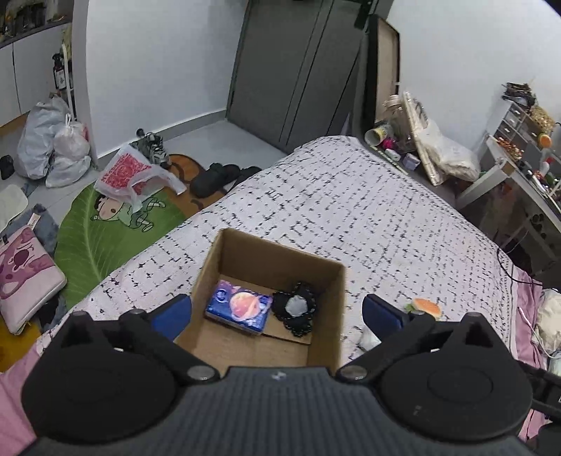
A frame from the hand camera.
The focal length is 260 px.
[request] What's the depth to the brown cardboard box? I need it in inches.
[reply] 12.9 inches.
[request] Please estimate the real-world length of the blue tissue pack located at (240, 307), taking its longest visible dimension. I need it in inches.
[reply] Maybe 2.8 inches.
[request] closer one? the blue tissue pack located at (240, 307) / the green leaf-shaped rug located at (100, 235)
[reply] The blue tissue pack is closest.
